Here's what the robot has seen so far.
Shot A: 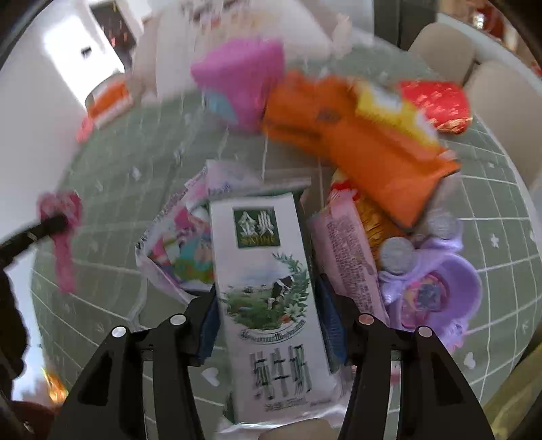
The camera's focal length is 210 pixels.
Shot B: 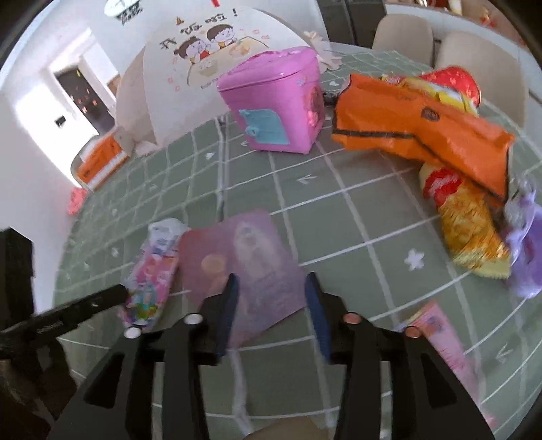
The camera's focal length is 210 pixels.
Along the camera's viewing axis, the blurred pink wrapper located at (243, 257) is fifteen centimetres out.
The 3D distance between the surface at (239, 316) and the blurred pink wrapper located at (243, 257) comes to four centimetres.
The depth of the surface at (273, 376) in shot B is ten centimetres.
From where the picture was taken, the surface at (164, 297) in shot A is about fifteen centimetres away.
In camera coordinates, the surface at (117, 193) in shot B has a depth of thirty-one centimetres.
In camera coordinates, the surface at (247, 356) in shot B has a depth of twelve centimetres.
